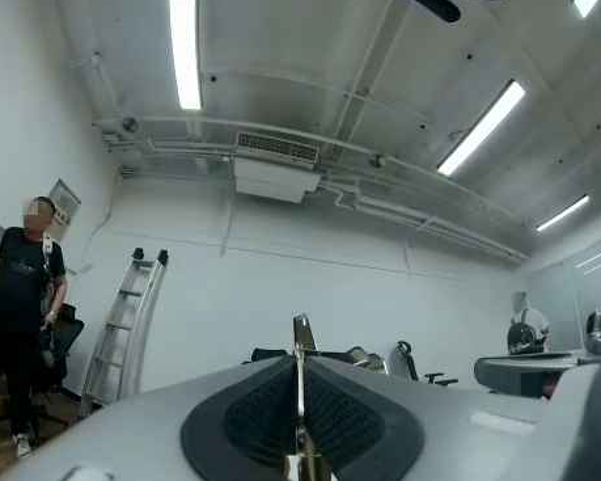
> depth of the spot at pixel (402, 178)
Report lengths in centimetres.
Around 1053 cm.
> depth of the spot at pixel (440, 378)
Report lengths in centimetres.
Around 726 cm.
> depth of the spot at pixel (465, 371)
Report lengths in centimetres.
Around 755 cm.
> depth of the spot at pixel (233, 134)
Report lengths in centimetres.
Around 908 cm.
